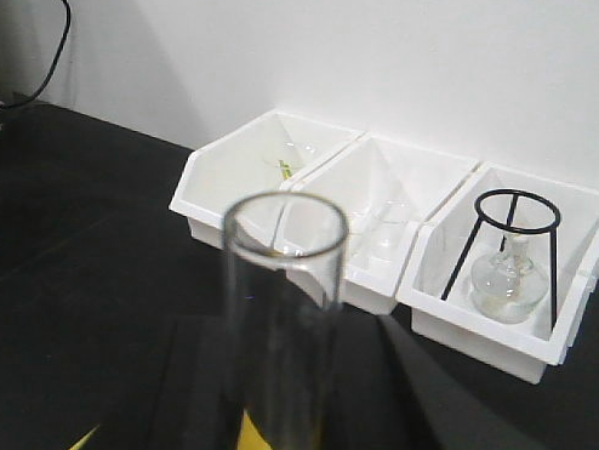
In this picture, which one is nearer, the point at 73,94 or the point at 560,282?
the point at 560,282

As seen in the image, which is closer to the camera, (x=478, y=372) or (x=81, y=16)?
(x=478, y=372)

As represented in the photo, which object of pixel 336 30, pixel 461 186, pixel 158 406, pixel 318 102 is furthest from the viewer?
pixel 318 102

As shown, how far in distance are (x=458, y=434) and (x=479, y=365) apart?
0.57 meters

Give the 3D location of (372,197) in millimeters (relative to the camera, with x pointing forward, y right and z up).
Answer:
(832, 102, 39)

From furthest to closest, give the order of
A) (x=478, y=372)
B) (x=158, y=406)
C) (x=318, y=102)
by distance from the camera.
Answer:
(x=318, y=102) → (x=478, y=372) → (x=158, y=406)

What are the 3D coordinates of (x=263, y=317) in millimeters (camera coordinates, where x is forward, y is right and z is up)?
(91, -5, -14)

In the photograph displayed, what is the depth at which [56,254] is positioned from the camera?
30.50 inches

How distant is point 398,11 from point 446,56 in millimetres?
80

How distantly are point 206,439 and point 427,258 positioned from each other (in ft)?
1.86

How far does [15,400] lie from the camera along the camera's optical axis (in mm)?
575

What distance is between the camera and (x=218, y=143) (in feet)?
2.61

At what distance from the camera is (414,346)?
0.10 m

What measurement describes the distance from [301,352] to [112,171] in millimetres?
934

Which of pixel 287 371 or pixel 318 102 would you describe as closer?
pixel 287 371

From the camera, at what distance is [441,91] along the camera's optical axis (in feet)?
2.43

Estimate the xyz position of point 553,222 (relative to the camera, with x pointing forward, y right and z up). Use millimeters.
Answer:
(607, 250, 3)

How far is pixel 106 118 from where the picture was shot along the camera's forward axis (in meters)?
1.14

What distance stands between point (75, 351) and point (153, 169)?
0.41 m

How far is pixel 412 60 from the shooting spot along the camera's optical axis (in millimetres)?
741

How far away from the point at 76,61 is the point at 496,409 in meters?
0.94

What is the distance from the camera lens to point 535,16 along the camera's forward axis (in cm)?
64.3

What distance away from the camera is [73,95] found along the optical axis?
3.807ft
